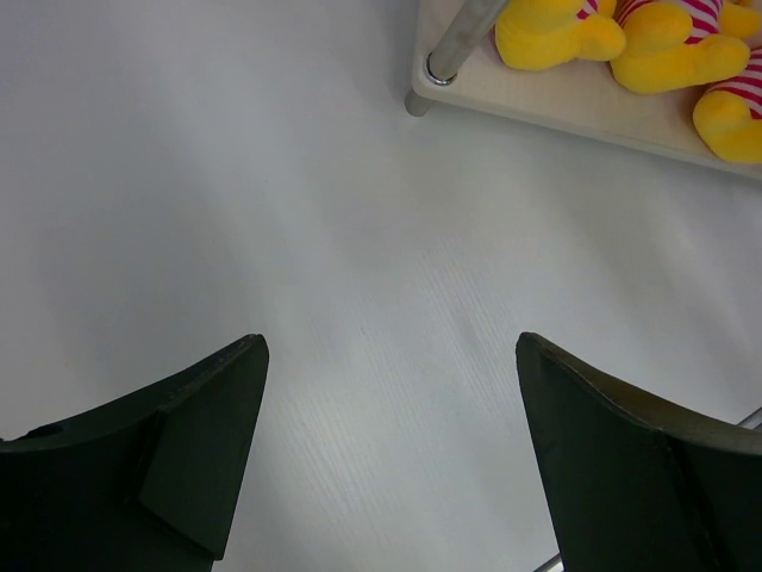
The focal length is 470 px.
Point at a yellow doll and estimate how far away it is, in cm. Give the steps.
Position in the image: (541, 35)
Edge pixels: (494, 35), (623, 35)
Size in the image = 623 − 494 = 129 px
Actual size ≈ 9.4 cm
Distance = focal length × actual size ÷ size in the image = 470 × 9.4 ÷ 129 = 34.2 cm
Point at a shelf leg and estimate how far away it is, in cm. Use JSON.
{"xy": [478, 17], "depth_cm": 29.8}
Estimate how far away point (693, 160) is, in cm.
44.6
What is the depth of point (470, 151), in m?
0.450
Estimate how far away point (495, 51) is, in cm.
38.9
